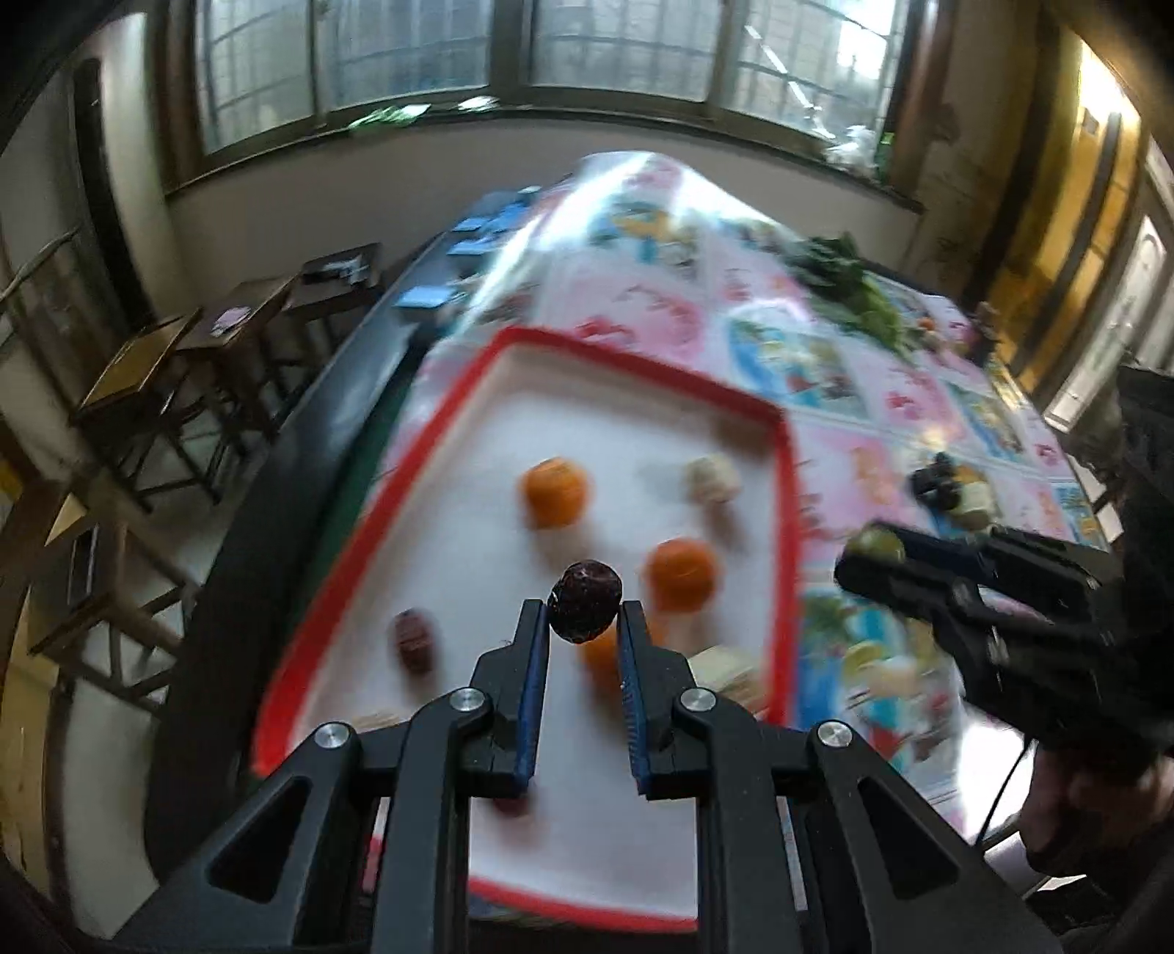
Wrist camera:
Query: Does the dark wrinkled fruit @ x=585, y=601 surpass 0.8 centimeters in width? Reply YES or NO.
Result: YES
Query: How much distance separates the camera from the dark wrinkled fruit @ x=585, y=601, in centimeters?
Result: 11.5
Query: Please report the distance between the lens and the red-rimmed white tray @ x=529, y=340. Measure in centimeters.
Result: 29.2
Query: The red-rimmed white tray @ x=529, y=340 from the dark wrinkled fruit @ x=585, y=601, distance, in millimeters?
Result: 223
